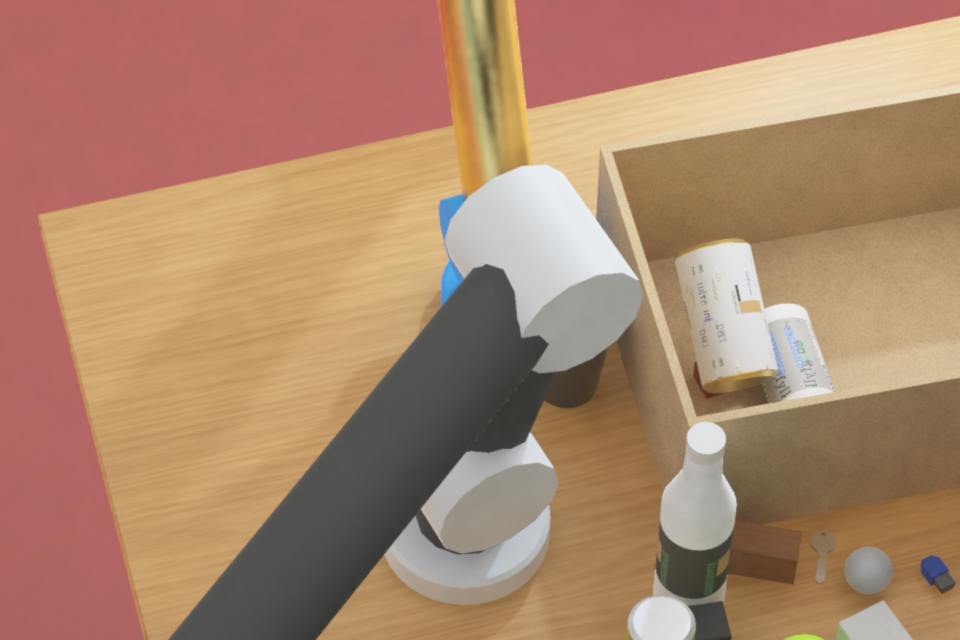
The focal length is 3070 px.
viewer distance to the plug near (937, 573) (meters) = 2.57
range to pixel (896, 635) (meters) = 2.50
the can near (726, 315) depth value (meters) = 2.61
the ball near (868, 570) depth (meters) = 2.55
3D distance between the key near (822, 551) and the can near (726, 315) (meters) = 0.22
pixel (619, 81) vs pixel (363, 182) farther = pixel (619, 81)
